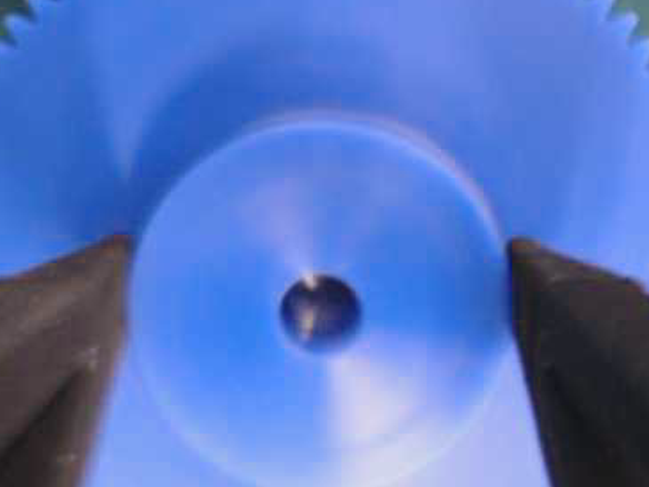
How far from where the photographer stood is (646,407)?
0.11 meters

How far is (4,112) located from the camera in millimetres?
152

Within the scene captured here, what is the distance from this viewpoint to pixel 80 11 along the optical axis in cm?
14.9

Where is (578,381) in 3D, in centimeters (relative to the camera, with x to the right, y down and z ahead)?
(3.0, 1.6, 13.2)

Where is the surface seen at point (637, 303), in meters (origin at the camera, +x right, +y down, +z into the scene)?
(0.037, 0.007, 0.134)

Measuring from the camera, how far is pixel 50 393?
137 millimetres

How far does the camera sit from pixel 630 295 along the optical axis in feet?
0.45

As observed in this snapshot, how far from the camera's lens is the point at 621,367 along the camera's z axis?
0.12 metres

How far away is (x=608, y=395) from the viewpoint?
0.405 feet

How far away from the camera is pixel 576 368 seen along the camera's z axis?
13.3cm

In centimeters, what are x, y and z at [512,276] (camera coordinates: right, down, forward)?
(2.7, 0.5, 15.9)

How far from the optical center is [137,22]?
0.15 m
